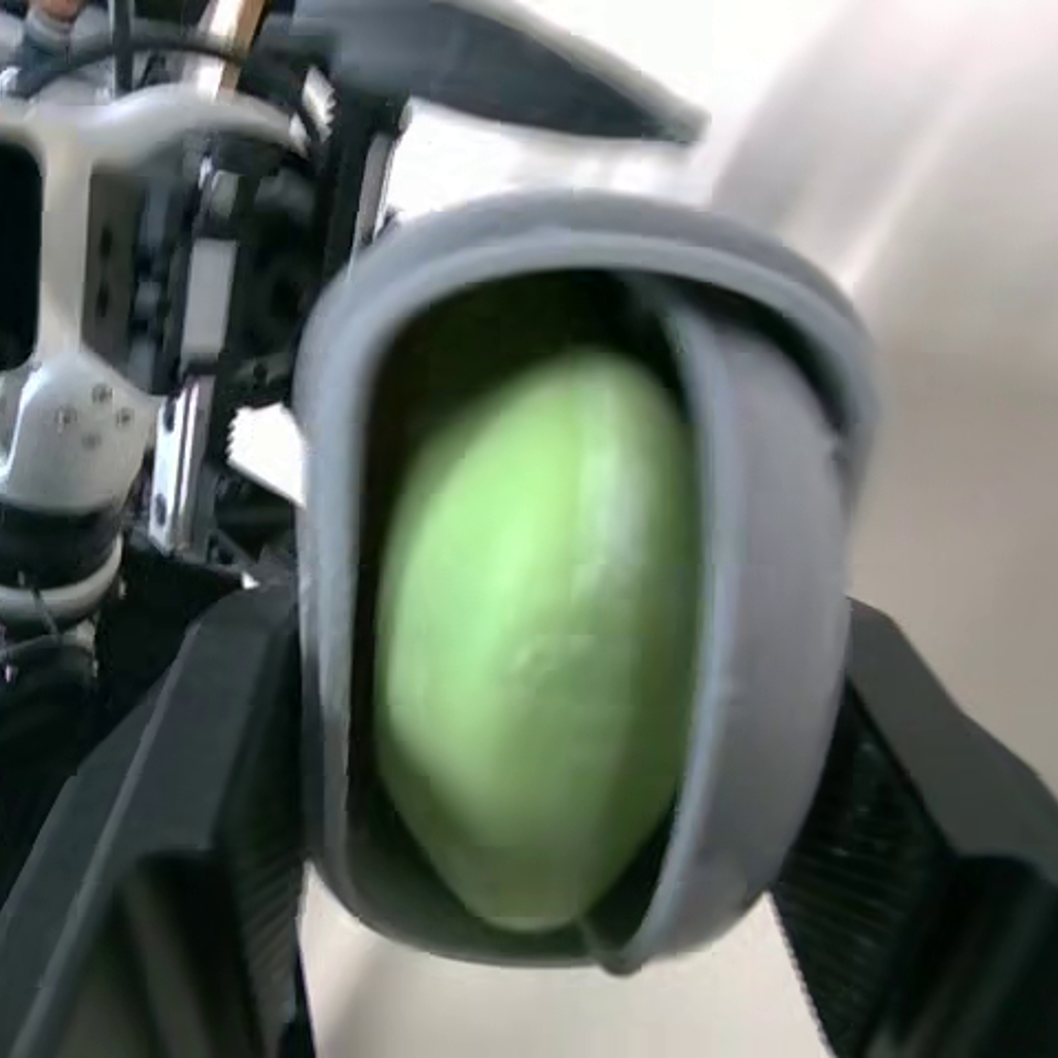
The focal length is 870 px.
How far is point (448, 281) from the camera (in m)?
0.061
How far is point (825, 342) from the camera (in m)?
0.063
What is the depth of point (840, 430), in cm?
6.5
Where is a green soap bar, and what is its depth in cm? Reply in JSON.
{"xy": [538, 638], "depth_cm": 5.7}
